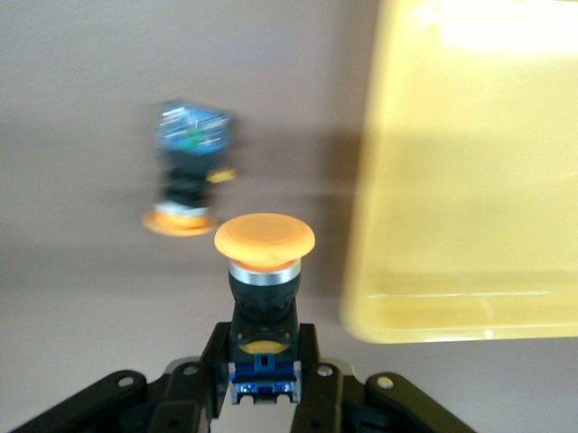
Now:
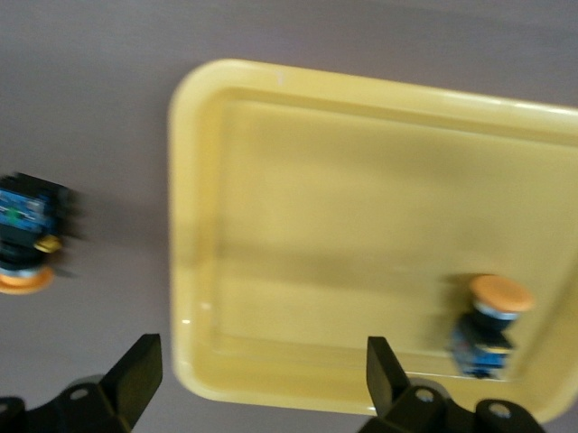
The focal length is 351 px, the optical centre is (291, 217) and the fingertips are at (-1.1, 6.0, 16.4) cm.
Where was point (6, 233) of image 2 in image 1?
[180, 162]
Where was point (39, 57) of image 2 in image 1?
out of view
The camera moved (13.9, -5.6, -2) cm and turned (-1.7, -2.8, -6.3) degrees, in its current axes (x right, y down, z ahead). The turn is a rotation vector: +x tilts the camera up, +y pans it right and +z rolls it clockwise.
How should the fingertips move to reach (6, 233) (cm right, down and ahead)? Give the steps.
In image 1: (180, 162)
Lens distortion: small
With the camera's turn undone = (180, 162) rotated by (1.7, 2.8, 6.3) degrees = (205, 141)
Shift in x = 205 - 6 = 199 px
Pixels from centre = 205 - 291 = -86 px
Depth = (focal length * move right - pixels from centre * move ahead) / shift = (351 * 13.9 - (-86) * (-2)) / 199 = (4878.9 - 172) / 199 = 4706.9 / 199 = 23.7 cm
Right of the camera ~ -19.5 cm
Down from the camera ~ 1.0 cm
From the fingertips = (right, down, depth) - fingertips = (-19.5, 1.0, 23.7) - (-1.1, 6.0, 16.4) = (-18.4, -5.0, 7.3) cm
Between the fingers? no
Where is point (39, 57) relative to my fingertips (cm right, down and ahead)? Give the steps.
In image 1: out of view, so can't triangulate
Depth by eye ~ 21.0 cm
Right of the camera ~ -15.3 cm
Down from the camera ~ -9.8 cm
From the fingertips = (right, down, depth) - fingertips = (-15.3, -9.8, 21.0) - (-1.1, 6.0, 16.4) = (-14.2, -15.8, 4.6) cm
Between the fingers? no
